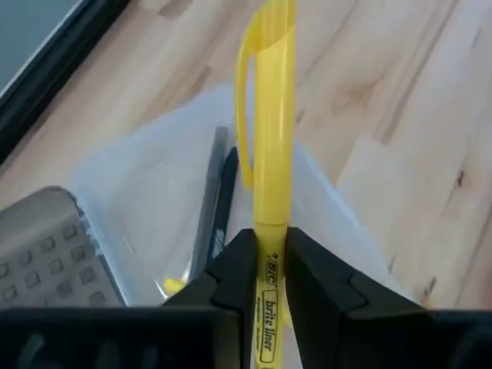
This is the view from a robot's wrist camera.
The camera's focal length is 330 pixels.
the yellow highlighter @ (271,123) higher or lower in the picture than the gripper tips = Higher.
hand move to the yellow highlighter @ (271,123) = 0.3 cm to the left, 4.2 cm up, 1.0 cm back.
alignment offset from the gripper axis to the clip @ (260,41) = 0.5 cm to the left, 6.1 cm up.
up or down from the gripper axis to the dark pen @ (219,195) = Down.
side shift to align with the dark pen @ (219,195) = 2.5 cm to the left.
